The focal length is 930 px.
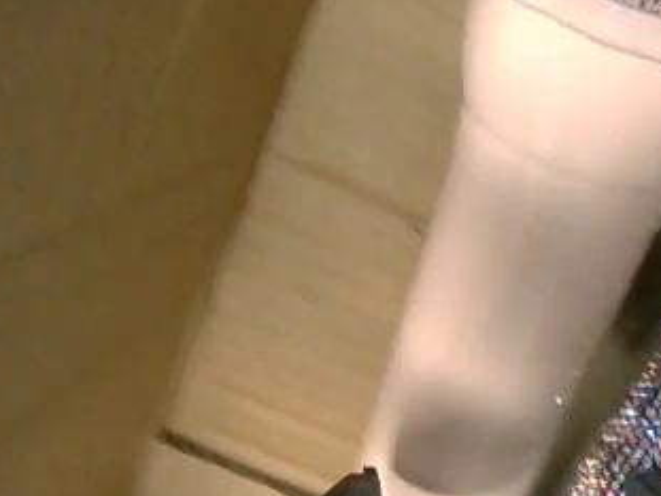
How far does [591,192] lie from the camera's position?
0.124 metres

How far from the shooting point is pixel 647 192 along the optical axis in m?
0.124

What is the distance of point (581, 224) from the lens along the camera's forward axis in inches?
5.00

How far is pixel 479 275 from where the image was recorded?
0.135m

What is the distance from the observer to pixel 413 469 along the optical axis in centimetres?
15.3

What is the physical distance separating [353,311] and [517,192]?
7.5cm

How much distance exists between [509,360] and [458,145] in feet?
0.111

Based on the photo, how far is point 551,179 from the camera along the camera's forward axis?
0.408 ft

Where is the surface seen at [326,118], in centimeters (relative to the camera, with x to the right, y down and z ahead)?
(0.0, -2.5, 18.0)

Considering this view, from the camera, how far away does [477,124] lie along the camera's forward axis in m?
0.129

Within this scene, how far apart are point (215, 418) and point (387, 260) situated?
0.058 metres

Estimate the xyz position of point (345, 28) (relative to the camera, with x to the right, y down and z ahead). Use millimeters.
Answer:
(4, -40, 171)

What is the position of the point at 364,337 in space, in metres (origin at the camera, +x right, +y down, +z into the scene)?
(0.008, 0.019, 0.198)

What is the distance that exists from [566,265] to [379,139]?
0.058 metres

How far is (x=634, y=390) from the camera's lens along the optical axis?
15.2 centimetres

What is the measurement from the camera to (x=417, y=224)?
0.184 meters
